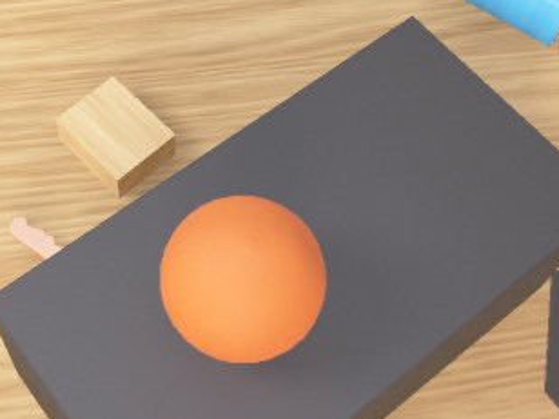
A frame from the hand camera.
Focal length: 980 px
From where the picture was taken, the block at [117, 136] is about 359 mm away.
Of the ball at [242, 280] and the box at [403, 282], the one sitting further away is the box.
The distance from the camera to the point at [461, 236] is 293 mm.
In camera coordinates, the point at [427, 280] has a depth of 286 mm.
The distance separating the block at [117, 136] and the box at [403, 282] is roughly 129 mm.
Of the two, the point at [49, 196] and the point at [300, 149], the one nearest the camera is the point at [300, 149].
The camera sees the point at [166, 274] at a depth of 247 mm.
